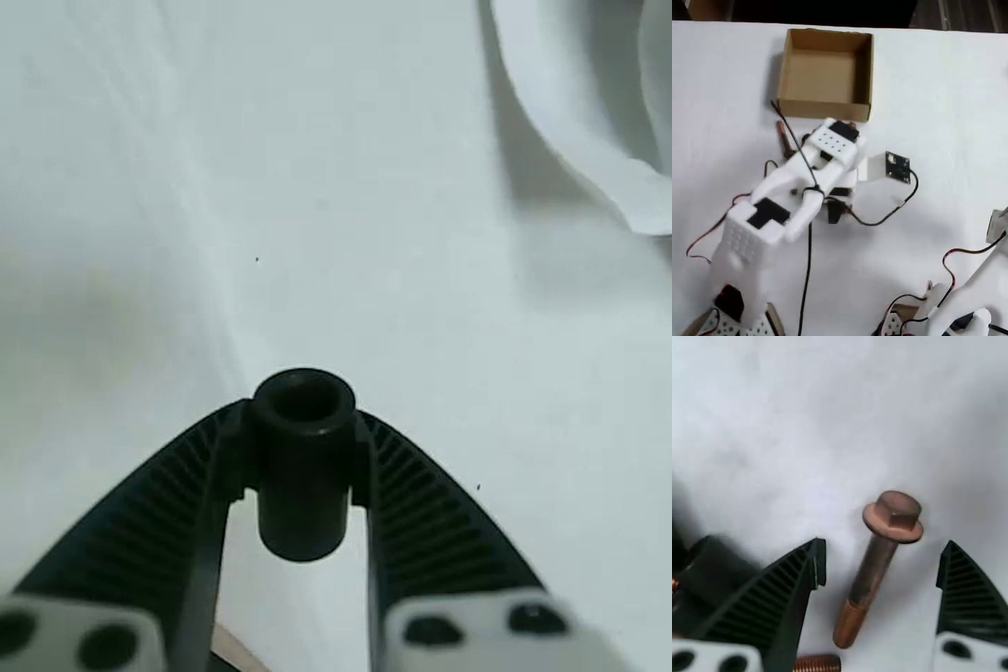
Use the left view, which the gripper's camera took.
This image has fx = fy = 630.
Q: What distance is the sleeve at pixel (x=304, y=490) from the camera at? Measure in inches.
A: Around 4.9 in.
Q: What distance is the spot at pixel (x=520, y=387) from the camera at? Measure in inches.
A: Around 8.8 in.
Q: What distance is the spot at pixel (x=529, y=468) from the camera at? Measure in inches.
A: Around 9.0 in.
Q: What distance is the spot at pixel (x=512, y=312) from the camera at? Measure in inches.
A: Around 8.7 in.
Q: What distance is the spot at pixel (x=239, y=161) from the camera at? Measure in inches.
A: Around 7.9 in.
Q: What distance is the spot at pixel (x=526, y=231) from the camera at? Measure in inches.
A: Around 8.5 in.
